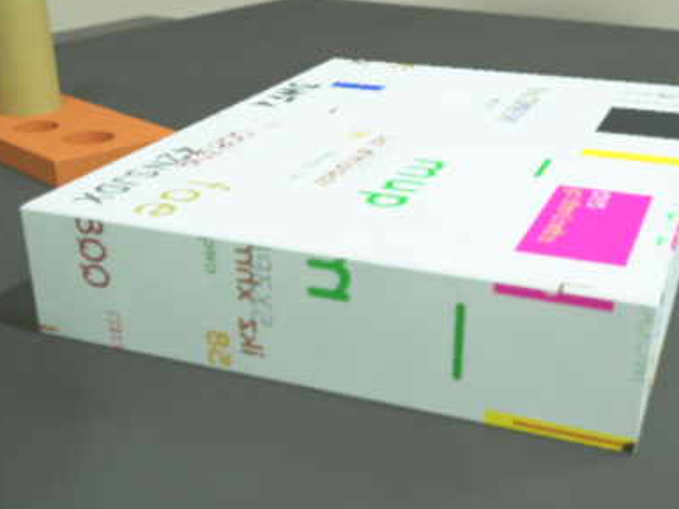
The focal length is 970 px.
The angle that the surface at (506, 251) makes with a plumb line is 90°.
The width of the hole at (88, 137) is 2.1 centimeters.
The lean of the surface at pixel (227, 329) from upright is 0°.
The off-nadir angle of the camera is 68°.
